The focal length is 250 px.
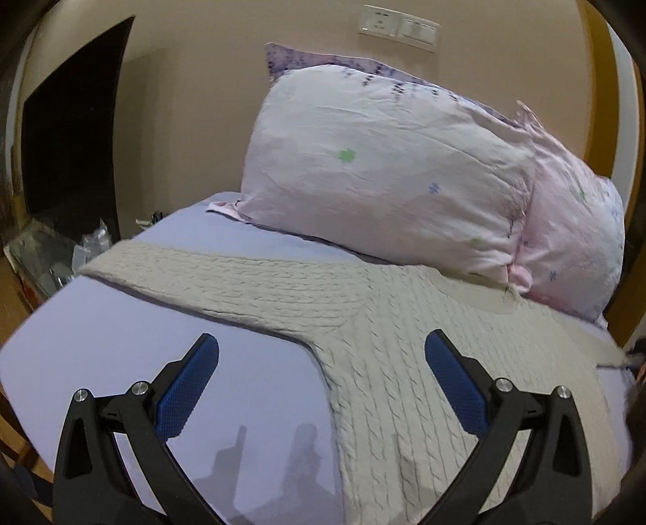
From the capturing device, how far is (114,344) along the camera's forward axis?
0.156m

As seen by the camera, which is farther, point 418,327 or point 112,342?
point 418,327

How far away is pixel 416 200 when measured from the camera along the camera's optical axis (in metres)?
0.306

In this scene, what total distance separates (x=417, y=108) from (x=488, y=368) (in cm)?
34.1

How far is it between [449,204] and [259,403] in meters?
0.323

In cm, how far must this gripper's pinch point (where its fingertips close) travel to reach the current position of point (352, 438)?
8.1

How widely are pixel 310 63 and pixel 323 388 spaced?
1.596ft

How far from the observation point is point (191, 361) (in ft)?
0.273

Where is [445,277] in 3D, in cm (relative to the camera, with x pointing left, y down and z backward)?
(-18.7, 1.4, -34.2)

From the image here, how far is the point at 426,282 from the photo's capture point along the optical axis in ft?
1.054

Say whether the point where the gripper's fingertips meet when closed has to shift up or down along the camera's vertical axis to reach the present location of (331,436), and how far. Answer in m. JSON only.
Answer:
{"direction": "down", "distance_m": 0.079}

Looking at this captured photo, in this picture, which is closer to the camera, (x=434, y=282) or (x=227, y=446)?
(x=227, y=446)

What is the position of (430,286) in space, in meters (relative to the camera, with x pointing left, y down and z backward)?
(-0.149, 0.026, -0.315)

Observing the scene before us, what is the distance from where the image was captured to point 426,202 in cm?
30.6

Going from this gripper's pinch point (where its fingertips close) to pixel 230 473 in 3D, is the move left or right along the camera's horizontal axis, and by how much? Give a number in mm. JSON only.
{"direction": "left", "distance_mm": 54}

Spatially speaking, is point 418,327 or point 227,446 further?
point 418,327

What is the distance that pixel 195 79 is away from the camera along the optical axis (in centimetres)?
40.6

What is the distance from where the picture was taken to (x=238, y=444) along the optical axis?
12.4cm

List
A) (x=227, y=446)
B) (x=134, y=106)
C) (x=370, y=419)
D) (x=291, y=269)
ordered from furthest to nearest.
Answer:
(x=134, y=106), (x=291, y=269), (x=370, y=419), (x=227, y=446)

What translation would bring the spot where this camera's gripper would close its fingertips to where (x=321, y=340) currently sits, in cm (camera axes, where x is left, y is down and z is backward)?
(-0.1, 2.8, -8.1)

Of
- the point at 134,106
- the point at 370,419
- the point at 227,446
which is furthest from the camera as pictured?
the point at 134,106

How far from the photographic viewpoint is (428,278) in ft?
1.069

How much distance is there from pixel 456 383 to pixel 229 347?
0.172m

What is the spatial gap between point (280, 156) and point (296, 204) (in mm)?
73

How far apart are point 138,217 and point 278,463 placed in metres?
0.773

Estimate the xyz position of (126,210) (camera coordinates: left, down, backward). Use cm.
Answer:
(61.1, -18.1, -60.1)

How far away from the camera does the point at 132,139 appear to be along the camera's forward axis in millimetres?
477
